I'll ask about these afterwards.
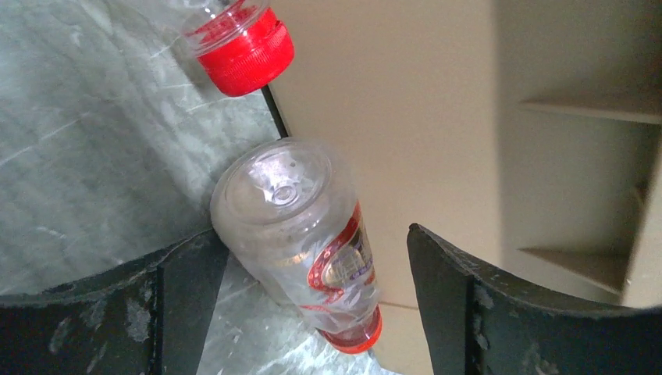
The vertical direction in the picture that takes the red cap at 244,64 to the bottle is down.
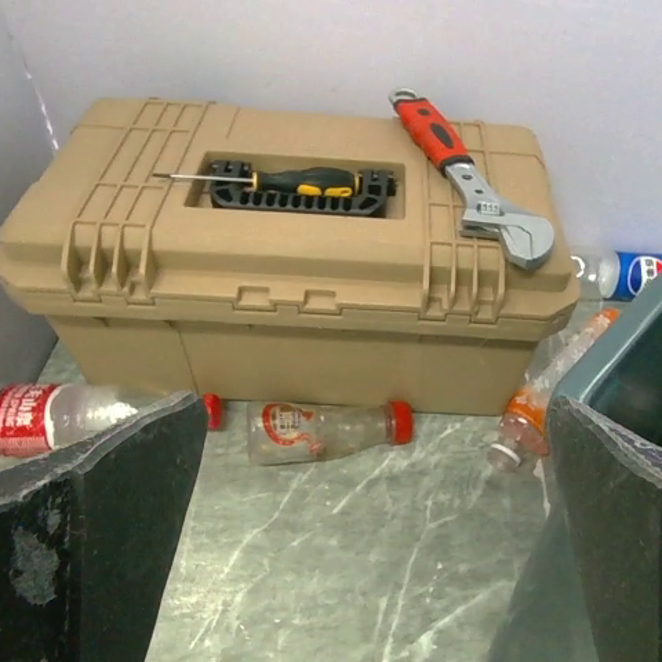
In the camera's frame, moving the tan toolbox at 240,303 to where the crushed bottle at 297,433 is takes 0.029 meters right, 0.108 meters down and 0.073 meters forward.
